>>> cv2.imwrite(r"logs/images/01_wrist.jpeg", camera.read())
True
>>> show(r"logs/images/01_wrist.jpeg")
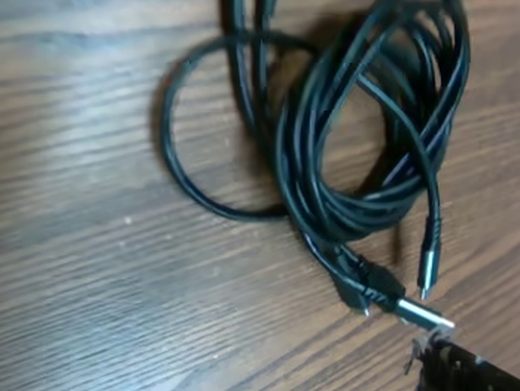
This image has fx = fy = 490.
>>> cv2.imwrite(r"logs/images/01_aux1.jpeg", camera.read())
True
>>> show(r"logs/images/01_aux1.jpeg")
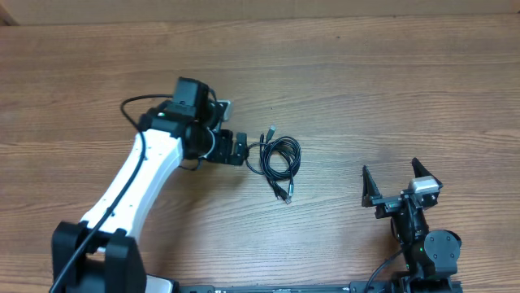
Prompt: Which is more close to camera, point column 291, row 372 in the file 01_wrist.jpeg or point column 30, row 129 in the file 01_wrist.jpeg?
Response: Point column 30, row 129 in the file 01_wrist.jpeg

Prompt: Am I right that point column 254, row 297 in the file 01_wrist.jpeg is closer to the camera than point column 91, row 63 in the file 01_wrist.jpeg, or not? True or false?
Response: False

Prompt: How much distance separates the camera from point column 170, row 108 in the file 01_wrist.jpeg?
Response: 19.1 cm

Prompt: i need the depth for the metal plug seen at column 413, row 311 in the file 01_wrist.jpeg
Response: 25.7 cm

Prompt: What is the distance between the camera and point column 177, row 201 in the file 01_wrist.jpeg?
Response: 20.4 cm

